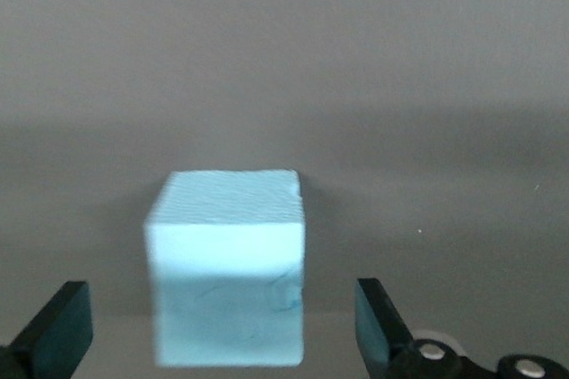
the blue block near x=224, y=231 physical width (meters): 0.058
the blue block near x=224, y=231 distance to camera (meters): 0.167
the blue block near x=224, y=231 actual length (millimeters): 82
